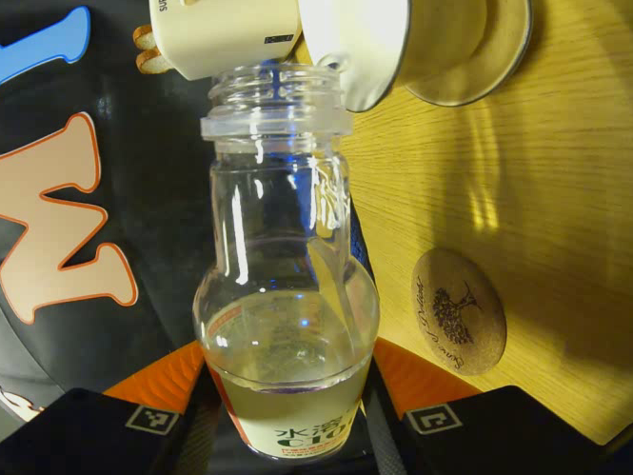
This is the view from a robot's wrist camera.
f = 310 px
<question>Point 509,44 and point 76,150: how much farther off is the second one?
(a) 73 millimetres
(b) 146 millimetres
(c) 294 millimetres</question>
<answer>(c) 294 millimetres</answer>
<question>camera distance: point 76,144 less than point 423,399?
(a) No
(b) Yes</question>
<answer>(a) No</answer>
<question>How much further away from here is point 38,163 than point 425,345?
(a) 33 millimetres
(b) 103 millimetres
(c) 58 millimetres</question>
<answer>(b) 103 millimetres</answer>
<question>How far into the scene is point 275,241, counting from the camera?
(a) 77 millimetres
(b) 164 millimetres
(c) 36 millimetres</question>
<answer>(a) 77 millimetres</answer>
